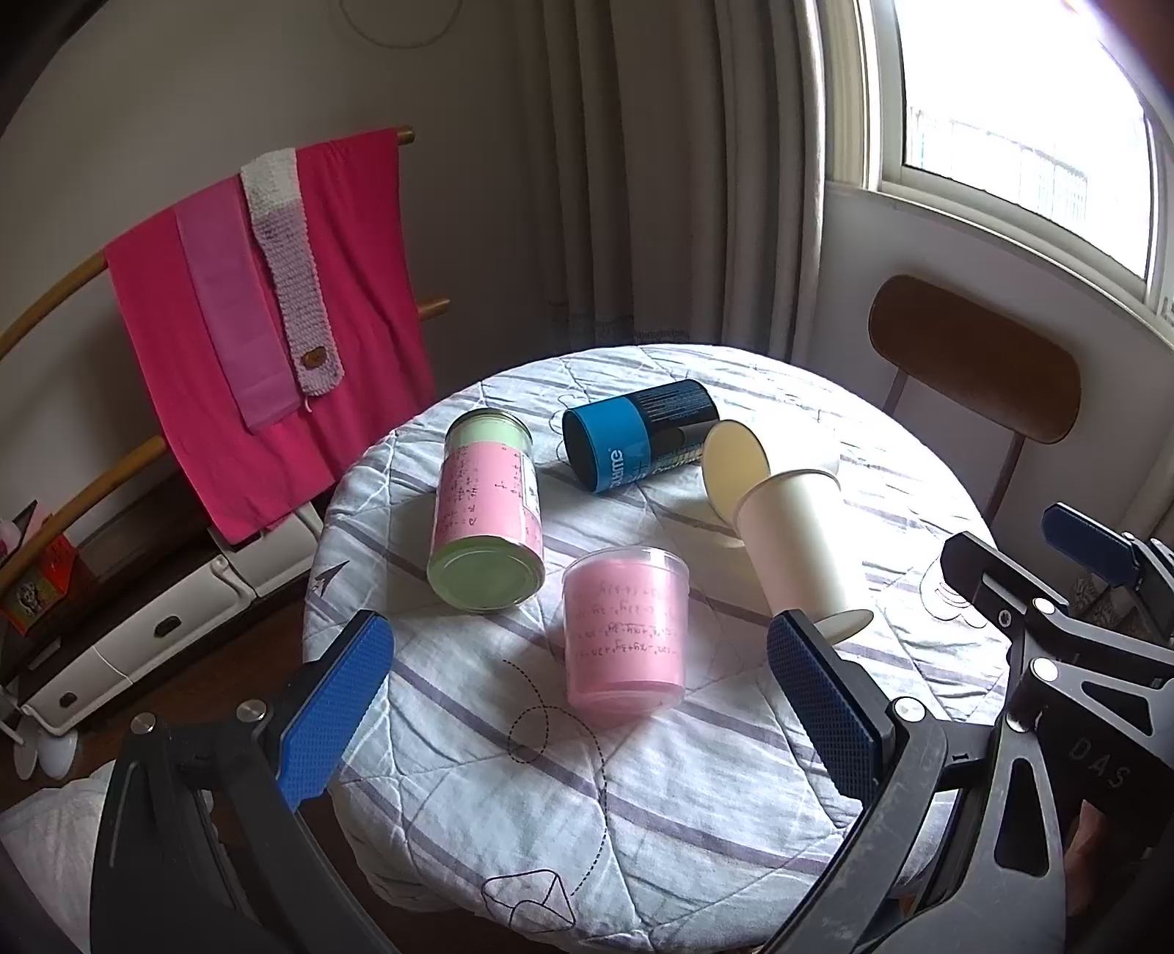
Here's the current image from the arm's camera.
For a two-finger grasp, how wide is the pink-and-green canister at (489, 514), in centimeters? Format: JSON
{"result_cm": 6.3}
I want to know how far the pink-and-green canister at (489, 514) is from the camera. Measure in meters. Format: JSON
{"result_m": 0.242}
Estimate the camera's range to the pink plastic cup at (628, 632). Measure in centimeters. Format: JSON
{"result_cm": 19.0}
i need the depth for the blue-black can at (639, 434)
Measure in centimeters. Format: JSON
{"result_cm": 31.1}
